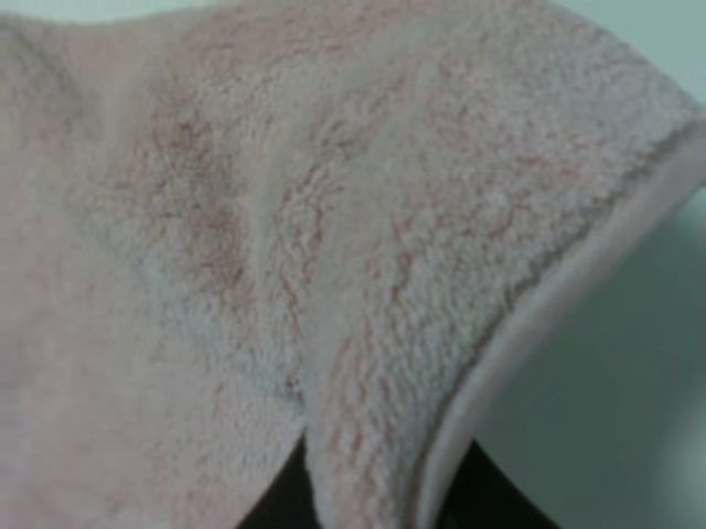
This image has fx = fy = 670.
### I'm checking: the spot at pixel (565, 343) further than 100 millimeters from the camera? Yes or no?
Yes

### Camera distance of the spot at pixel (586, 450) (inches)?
7.0 inches

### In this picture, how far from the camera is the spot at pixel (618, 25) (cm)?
18.3 centimeters

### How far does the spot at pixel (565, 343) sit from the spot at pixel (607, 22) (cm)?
8.7 centimeters

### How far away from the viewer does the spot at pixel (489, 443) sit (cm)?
18.0 centimeters

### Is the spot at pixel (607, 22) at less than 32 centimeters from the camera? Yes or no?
Yes

